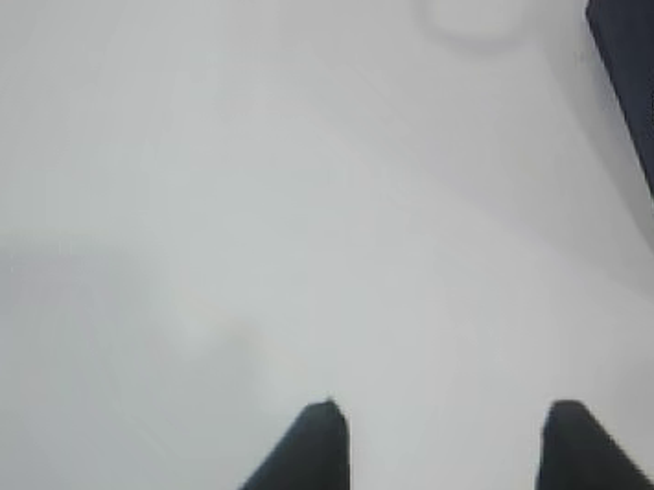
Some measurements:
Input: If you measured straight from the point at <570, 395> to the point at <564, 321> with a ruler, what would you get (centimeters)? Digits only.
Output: 3.8
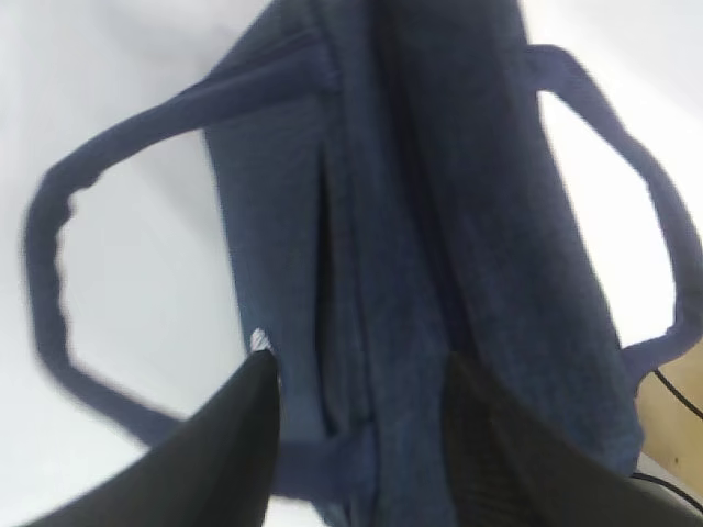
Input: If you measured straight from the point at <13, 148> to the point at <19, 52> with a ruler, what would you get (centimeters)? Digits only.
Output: 5.4
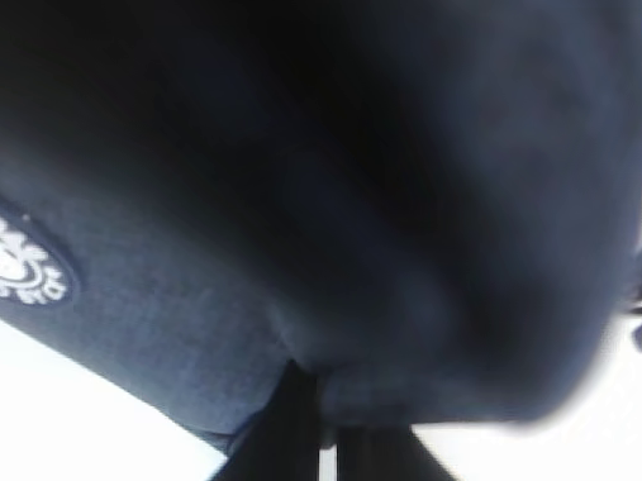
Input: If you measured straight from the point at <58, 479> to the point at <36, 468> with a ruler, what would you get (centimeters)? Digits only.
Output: 0.8
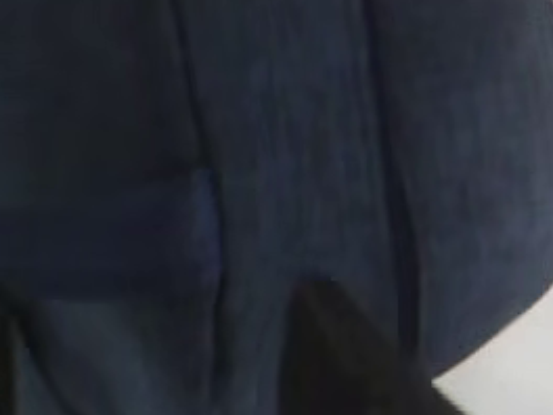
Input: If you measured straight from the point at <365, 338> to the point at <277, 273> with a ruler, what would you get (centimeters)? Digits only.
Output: 9.4
